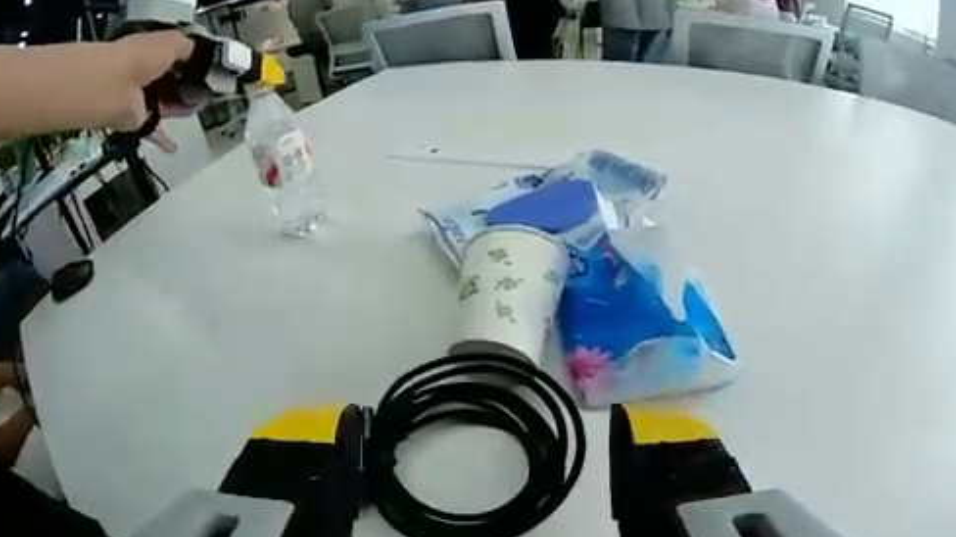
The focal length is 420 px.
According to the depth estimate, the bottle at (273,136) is 0.367 meters from the camera.
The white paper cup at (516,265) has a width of 0.060 meters.
